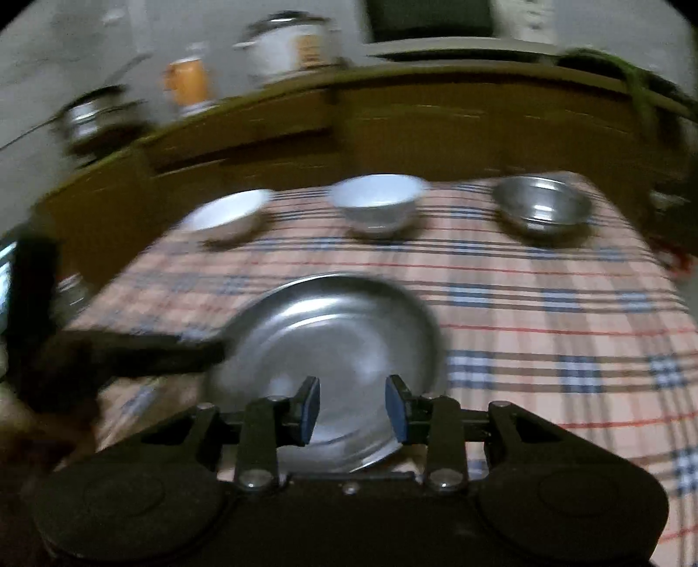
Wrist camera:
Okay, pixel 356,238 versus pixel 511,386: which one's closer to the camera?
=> pixel 511,386
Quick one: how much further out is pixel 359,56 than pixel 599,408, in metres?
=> 0.68
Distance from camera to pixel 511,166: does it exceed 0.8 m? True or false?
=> False
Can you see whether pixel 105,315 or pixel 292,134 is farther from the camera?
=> pixel 292,134
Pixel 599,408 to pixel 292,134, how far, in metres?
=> 0.77
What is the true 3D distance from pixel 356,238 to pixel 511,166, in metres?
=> 0.40
